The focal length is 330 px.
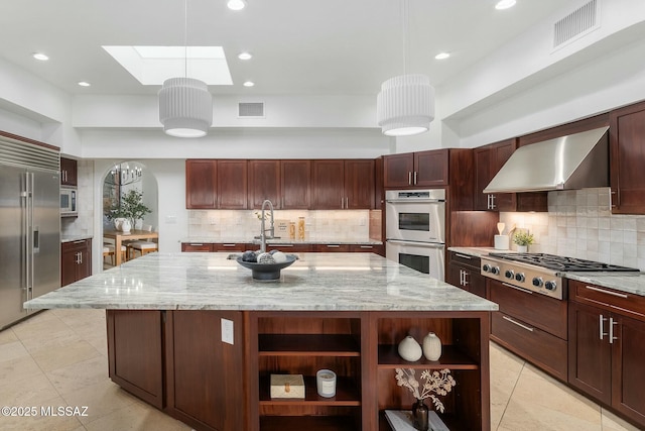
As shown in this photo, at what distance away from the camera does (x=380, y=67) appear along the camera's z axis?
13.5 feet

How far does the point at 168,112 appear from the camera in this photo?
7.41 ft

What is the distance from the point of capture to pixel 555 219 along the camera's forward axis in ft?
11.5

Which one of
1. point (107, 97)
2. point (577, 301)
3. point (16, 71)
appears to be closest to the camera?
point (577, 301)

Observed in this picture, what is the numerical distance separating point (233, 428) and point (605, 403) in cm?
260

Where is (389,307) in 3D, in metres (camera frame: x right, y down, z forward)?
(0.34, 0.47, 1.69)

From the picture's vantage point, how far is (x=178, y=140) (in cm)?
552

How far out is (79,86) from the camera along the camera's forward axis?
4.71m

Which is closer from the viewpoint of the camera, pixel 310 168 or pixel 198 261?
pixel 198 261

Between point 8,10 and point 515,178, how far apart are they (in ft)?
16.5

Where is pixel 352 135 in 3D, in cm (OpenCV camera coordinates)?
(51, -135, 560)

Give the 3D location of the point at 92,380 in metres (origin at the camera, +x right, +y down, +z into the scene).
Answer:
(-1.96, 1.40, 2.81)

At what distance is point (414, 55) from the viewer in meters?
3.81

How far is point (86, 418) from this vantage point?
2320mm

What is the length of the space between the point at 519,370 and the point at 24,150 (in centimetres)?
611

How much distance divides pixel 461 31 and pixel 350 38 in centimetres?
111

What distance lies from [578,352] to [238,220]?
4.75m

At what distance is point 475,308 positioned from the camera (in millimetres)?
1661

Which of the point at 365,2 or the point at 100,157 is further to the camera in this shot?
the point at 100,157

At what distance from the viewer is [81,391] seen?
2641 millimetres

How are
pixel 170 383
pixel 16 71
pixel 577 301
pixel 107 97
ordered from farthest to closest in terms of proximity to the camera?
1. pixel 107 97
2. pixel 16 71
3. pixel 577 301
4. pixel 170 383

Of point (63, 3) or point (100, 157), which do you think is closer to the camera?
point (63, 3)

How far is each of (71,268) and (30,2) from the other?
3747 millimetres
